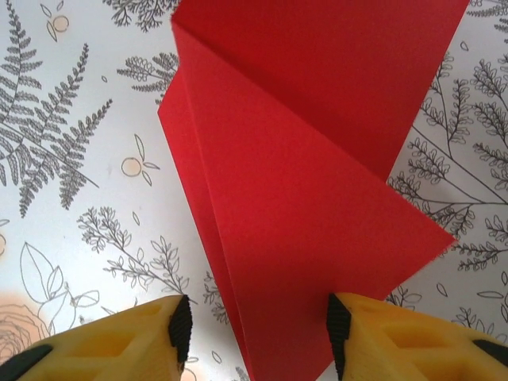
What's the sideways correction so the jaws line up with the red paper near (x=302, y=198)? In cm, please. Roughly 1.4 cm right.
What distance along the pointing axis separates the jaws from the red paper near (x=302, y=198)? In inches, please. Looks like 0.8 in.
